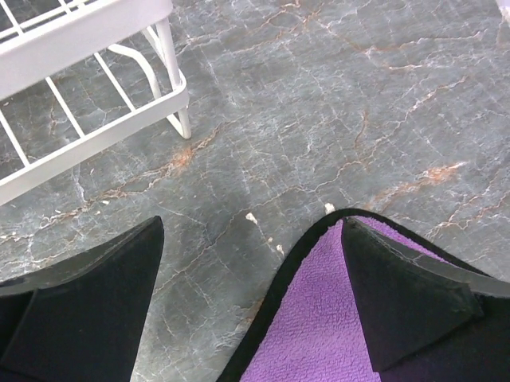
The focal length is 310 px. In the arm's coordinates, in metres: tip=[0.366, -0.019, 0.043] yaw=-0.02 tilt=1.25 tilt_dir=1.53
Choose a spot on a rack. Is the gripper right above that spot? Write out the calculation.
Rack: pixel (41, 47)
Where the gripper would land: (247, 240)
Offset right in the picture ≈ -0.064 m
Offset up in the picture ≈ 0.032 m
Picture right, in the arm's axes = (cos(yaw), sin(yaw)) = (cos(-0.02), sin(-0.02)) = (1.000, -0.020)
Picture up, in the arm's axes = (-sin(yaw), cos(yaw)) = (0.020, 1.000)
Move = offset right × picture right + offset up × picture up = -0.064 × (1.000, -0.020) + 0.032 × (0.020, 1.000) = (-0.063, 0.033) m
New position = tip + move = (0.366, -0.019) + (-0.063, 0.033) = (0.303, 0.014) m
Distance to move = √((-0.063)² + 0.033²) = 0.071 m
Lined up (within 0.02 m)? 0.071 ≥ 0.02, so no
